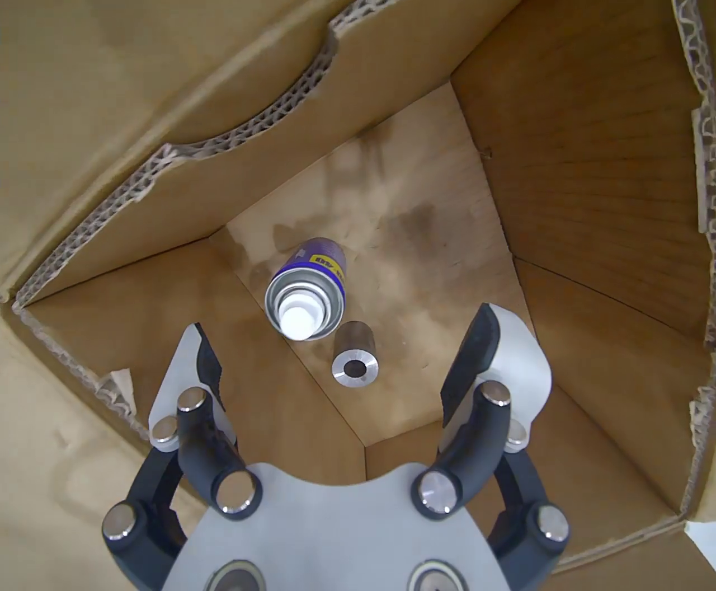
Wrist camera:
<question>Based on this photo, what's the distance between the blue spray can at x=305, y=296 and pixel x=500, y=384, in cm?</question>
<answer>9.1</answer>
<question>Give the 3D distance separating pixel x=563, y=295 and the short metal cylinder at x=353, y=357. (Unit: cm)</question>
<answer>15.8</answer>
<question>Looking at this photo, what's the depth of the blue spray can at x=305, y=296, in cm?</question>
<answer>13.6</answer>
<question>Along the viewing direction, how far away is pixel x=110, y=239, in cm?</question>
<answer>9.8</answer>
